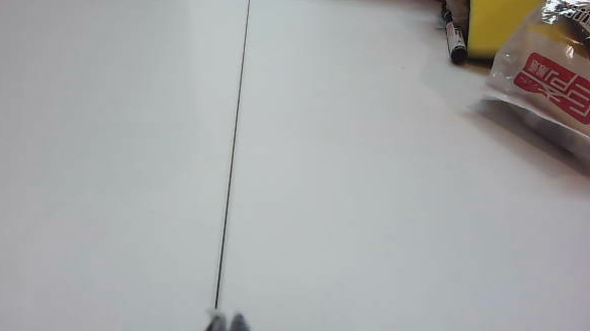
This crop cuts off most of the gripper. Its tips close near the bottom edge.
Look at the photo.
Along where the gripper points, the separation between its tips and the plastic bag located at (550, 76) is 0.27 m.
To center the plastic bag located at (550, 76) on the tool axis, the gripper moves 0.22 m right and 0.06 m down.
